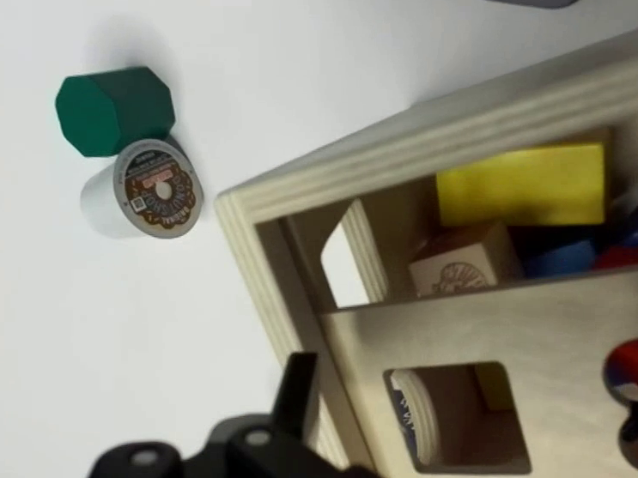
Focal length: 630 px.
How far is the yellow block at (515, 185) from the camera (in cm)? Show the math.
Real size ≈ 6.4 cm
Endpoints: (437, 188), (605, 183)
Size in pixels = √((605 - 437)² + (188 - 183)²) = 168 px
Depth = focal length × real size / size in pixels = 630 × 6.4 / 168 = 24.0 cm
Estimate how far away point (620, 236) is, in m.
0.236
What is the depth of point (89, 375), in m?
0.452
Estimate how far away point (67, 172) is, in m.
0.376
